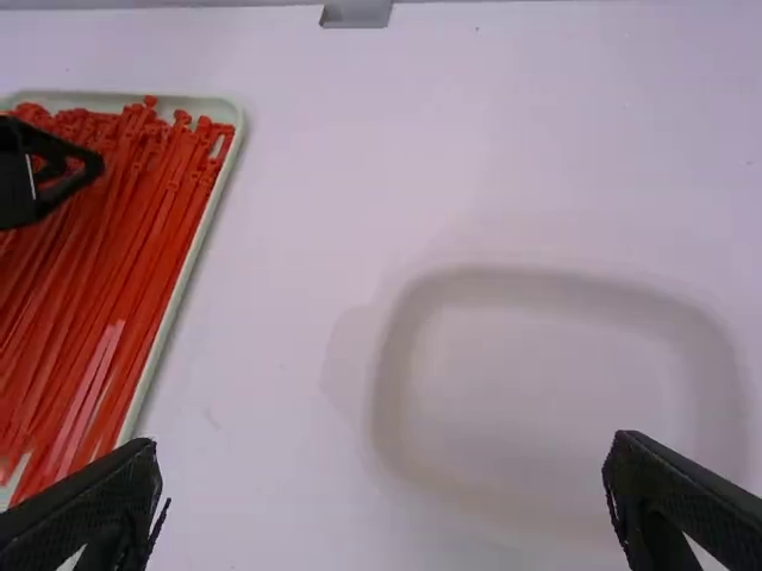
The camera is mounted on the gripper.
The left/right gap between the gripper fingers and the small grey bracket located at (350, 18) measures 0.03 meters left.
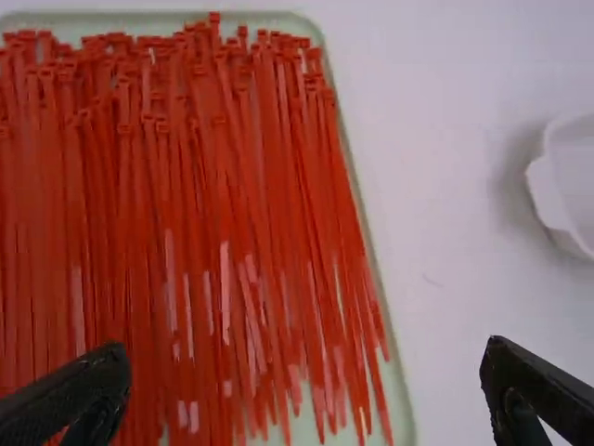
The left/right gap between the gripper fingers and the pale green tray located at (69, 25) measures 0.18 meters left.
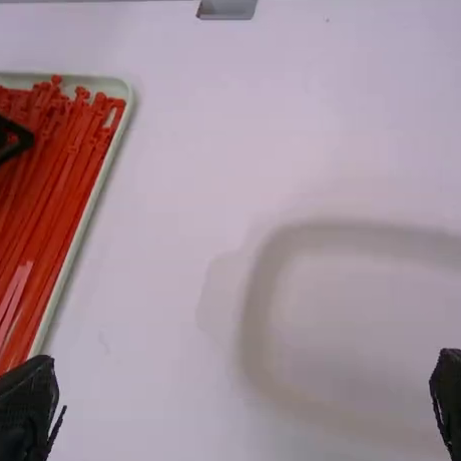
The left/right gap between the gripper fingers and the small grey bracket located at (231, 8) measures 0.02 meters left.
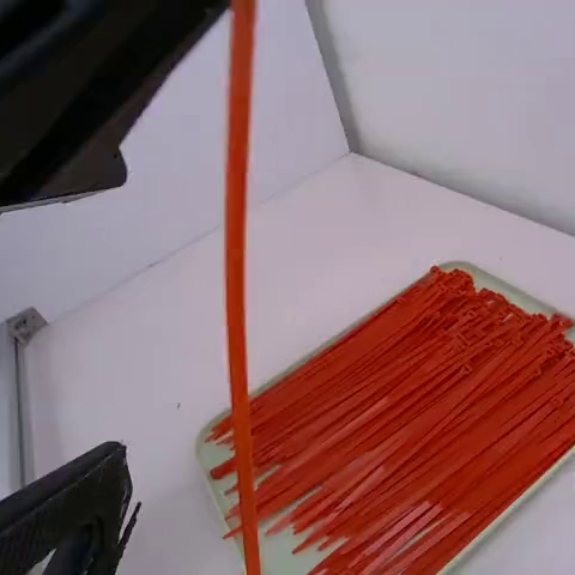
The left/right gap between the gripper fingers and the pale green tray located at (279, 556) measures 0.06 meters left.
